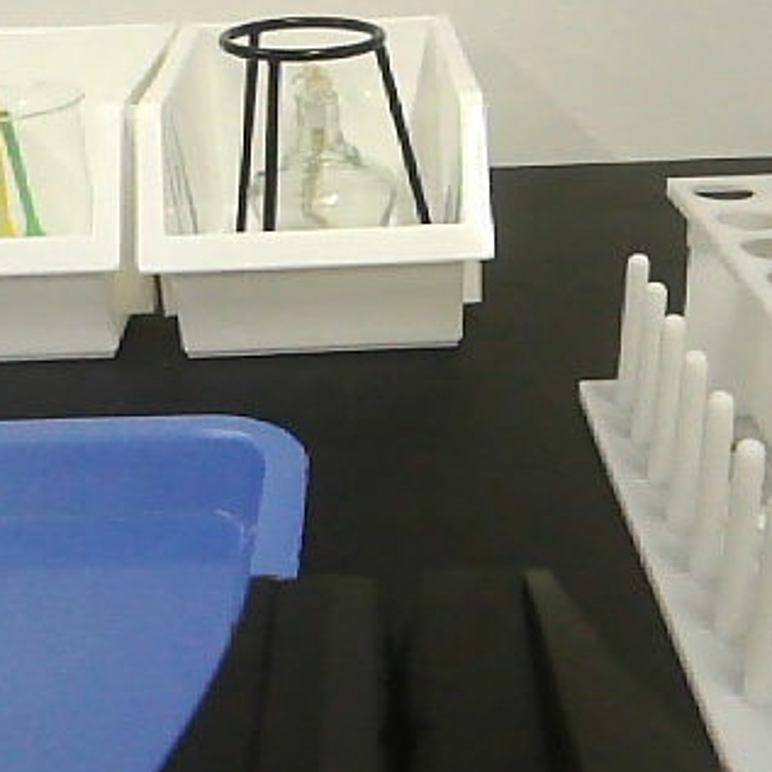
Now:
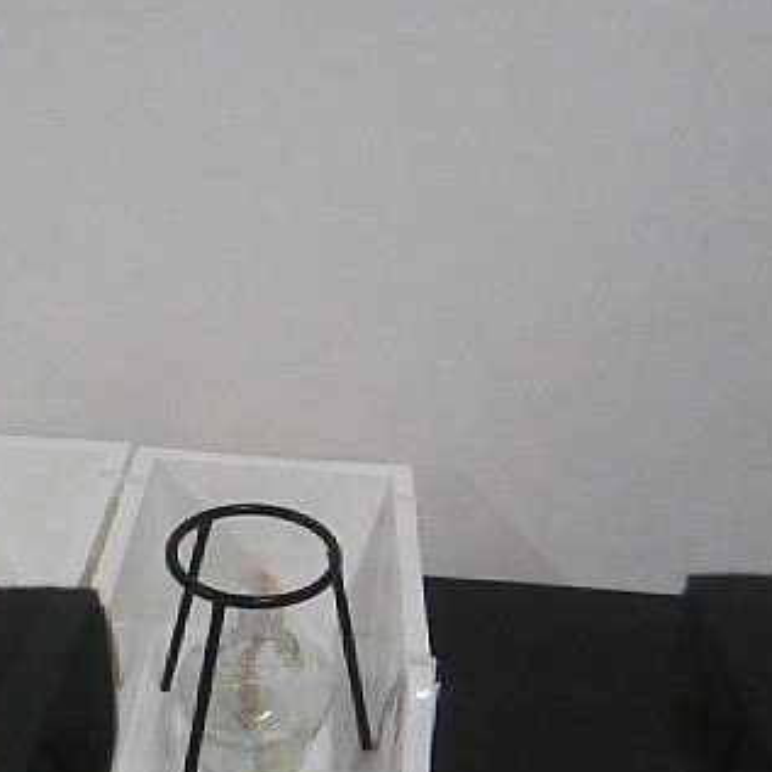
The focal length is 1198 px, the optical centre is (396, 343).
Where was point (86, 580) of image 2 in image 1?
[150, 91]
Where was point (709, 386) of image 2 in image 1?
out of view
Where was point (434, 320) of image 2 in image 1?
out of view
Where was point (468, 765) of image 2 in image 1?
[532, 259]
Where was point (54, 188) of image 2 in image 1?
out of view
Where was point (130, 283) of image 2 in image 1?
out of view
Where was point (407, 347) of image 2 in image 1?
out of view
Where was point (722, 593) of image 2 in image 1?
on the gripper
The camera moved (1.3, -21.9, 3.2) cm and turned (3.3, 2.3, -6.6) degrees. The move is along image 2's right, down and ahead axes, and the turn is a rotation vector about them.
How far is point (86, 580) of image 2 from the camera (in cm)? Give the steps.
Match in image 1: (150, 91)
Lens distortion: small
Corrected for the turn = (150, 91) rotated by (-3.3, -2.3, 6.6) degrees = (129, 131)
Shift in y = 131 - 580 = -449 px
Pixels from centre = 131 - 343 = -212 px
Depth = (focal length * move down - pixels from centre * move ahead) / shift = (1198 * (-21.9) - (-212) * 3.2) / (-449) = (-26236.2 - (-678.4)) / (-449) = -25557.8 / (-449) = 56.9 cm
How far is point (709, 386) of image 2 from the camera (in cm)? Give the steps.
Match in image 1: out of view, so can't triangulate
Estimated depth: about 72.8 cm
